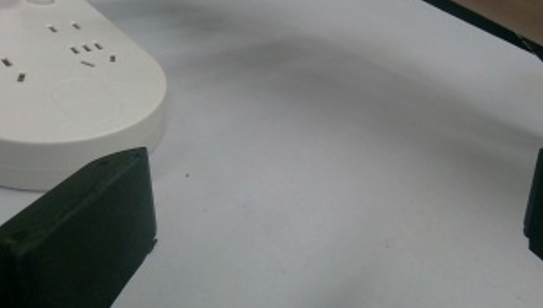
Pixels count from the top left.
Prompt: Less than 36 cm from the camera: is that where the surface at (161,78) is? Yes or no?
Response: yes

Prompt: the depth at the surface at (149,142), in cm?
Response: 20.2

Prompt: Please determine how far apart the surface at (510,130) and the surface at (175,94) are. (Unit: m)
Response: 0.285

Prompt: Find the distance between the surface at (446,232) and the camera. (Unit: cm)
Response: 21.7

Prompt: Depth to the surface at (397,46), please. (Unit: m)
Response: 0.402

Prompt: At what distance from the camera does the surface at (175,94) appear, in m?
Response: 0.255

